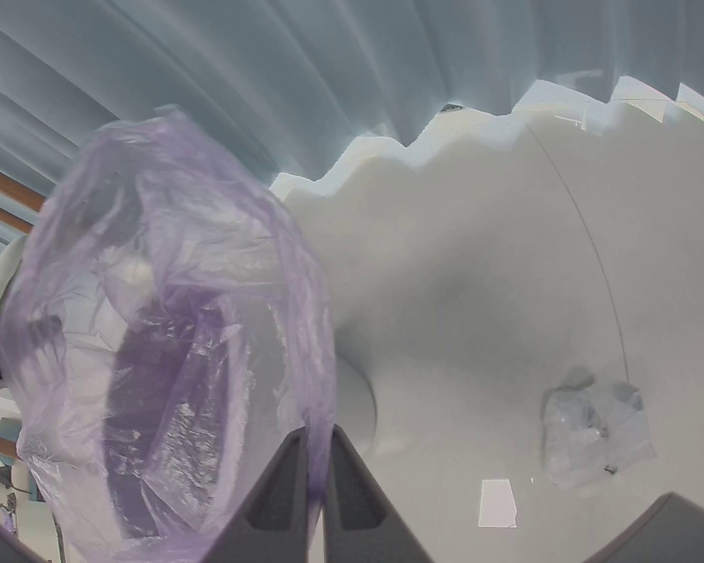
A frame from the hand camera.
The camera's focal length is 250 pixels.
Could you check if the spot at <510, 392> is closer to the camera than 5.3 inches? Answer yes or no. No.
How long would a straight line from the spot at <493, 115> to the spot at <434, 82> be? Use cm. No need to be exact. Best guess: 14 centimeters.
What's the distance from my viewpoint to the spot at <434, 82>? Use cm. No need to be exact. Estimated at 35 centimeters.
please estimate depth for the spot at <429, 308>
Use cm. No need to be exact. It's 32 centimeters away.
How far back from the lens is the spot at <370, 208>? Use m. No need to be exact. Somewhere near 0.44 meters.
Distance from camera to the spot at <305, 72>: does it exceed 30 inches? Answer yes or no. No.
